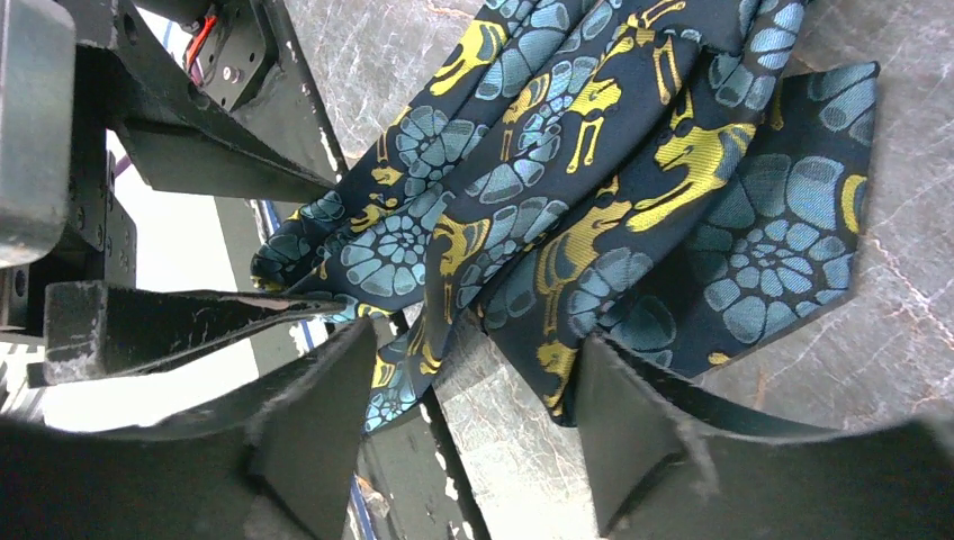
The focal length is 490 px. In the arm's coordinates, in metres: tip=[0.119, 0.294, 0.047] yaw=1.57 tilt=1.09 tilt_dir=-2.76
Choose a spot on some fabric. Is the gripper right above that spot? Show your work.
Fabric: pixel (611, 182)
Spot straight below the gripper: (486, 325)
Offset right in the image ≈ 0.039 m
Offset up in the image ≈ 0.043 m
Image right, in the arm's axes = (cos(yaw), sin(yaw)) = (cos(1.57), sin(1.57)) = (0.001, 1.000)
Image up, in the arm's axes = (-sin(yaw), cos(yaw)) = (-1.000, 0.001)
Move = offset right × image right + offset up × image up = 0.039 × (0.001, 1.000) + 0.043 × (-1.000, 0.001) = (-0.043, 0.039) m
Goal = tip + move = (0.119, 0.294) + (-0.043, 0.039) = (0.076, 0.333) m
Length of the move = √((-0.043)² + 0.039²) = 0.058 m
Lined up (within 0.02 m)? 0.058 ≥ 0.02, so no
